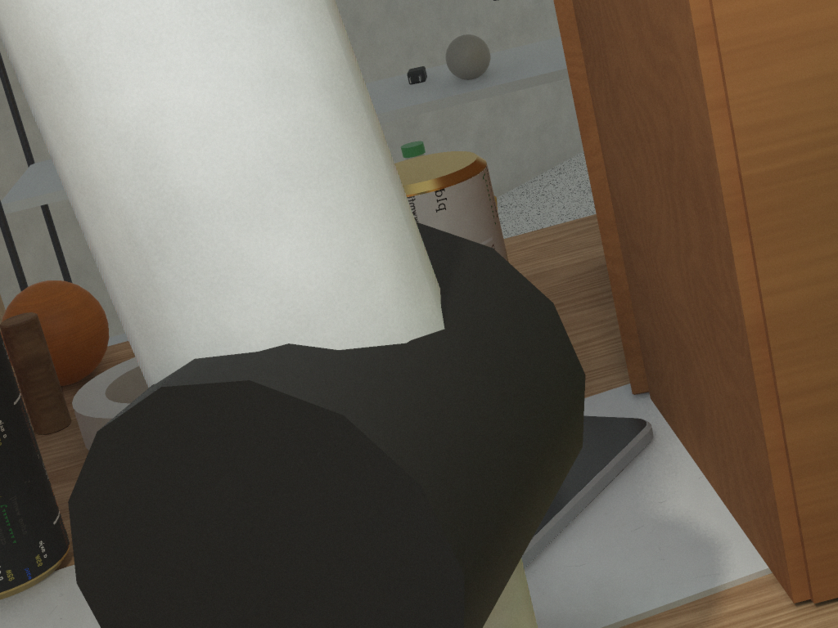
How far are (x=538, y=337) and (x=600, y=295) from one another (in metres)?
0.489

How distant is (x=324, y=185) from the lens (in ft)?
1.232

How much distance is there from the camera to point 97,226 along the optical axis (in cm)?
38.3

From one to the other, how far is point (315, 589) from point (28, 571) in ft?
1.198

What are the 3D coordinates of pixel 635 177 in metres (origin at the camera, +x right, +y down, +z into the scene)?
(0.089, -0.056, 0.647)

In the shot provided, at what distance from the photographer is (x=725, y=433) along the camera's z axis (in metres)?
0.595

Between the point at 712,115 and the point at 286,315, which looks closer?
the point at 286,315

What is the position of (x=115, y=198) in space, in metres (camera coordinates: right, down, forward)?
(-0.072, -0.028, 0.373)

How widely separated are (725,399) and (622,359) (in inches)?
9.29

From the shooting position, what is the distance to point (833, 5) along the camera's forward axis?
486mm

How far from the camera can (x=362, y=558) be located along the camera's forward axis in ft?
1.200

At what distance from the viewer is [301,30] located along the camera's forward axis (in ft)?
1.223

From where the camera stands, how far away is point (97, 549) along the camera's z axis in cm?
39.2

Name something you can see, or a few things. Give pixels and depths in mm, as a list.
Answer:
- ball [66,325]: 955 mm

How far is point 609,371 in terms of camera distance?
0.803m

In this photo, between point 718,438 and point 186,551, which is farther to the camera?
point 718,438

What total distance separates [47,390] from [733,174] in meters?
0.516

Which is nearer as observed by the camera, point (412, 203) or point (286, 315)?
point (286, 315)
